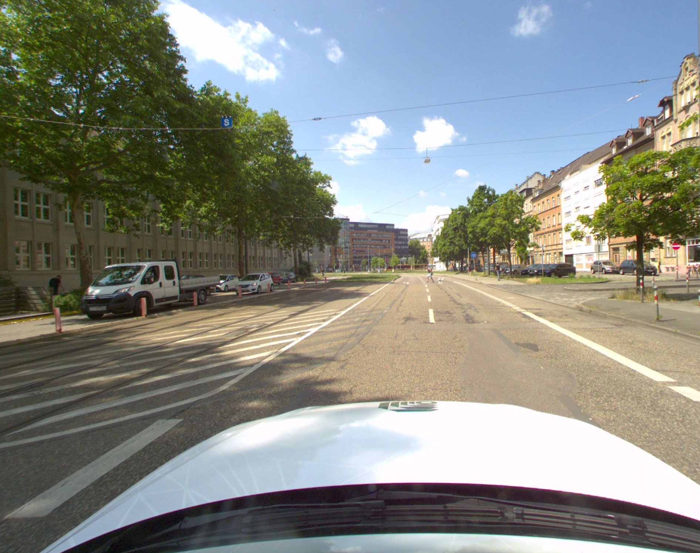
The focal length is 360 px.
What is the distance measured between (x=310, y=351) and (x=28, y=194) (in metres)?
31.0

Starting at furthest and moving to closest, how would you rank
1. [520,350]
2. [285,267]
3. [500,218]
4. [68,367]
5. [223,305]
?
[285,267] > [500,218] > [223,305] > [68,367] > [520,350]

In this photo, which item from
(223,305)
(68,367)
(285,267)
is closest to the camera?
(68,367)

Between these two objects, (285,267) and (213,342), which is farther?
(285,267)

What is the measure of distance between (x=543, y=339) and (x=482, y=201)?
35349 millimetres

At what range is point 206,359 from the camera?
270 inches

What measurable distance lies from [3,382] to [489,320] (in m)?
9.96

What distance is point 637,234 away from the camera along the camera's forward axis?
38.6 feet

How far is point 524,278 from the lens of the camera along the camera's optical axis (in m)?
33.0

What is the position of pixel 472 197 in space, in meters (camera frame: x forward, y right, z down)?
(40.69, 14.75, -9.35)

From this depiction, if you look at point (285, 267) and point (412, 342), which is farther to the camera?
point (285, 267)

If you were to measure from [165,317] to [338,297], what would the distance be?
880 centimetres

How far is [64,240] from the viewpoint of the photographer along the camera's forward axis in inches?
1196

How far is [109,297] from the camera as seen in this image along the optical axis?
48.9 ft

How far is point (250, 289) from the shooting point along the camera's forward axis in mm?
25876

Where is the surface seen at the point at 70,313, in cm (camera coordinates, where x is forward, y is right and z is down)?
(1849, -1252, 164)

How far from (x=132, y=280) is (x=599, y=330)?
16474 millimetres

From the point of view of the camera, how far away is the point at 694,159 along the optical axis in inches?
327

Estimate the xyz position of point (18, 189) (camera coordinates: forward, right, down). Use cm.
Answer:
(2765, -2195, -588)

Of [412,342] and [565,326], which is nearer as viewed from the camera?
[412,342]

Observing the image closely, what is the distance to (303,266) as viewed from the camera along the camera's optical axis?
71.4 meters

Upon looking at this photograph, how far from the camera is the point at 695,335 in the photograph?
638cm

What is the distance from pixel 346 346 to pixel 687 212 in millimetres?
13360
